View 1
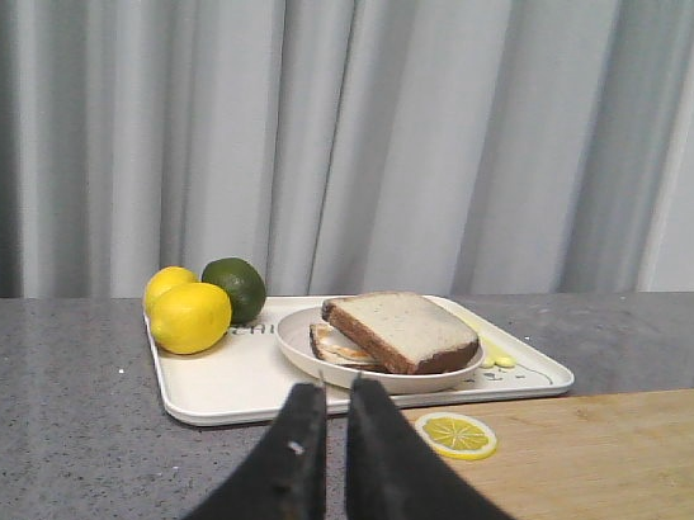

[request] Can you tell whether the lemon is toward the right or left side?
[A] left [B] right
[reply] A
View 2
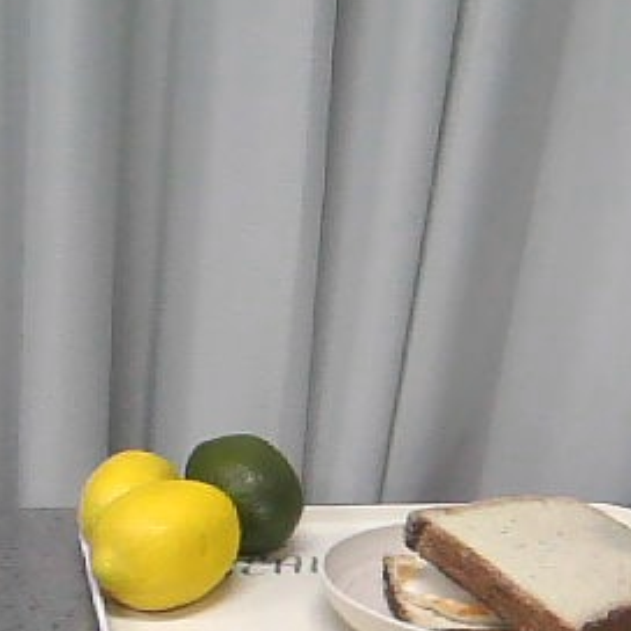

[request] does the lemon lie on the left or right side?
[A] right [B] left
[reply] B
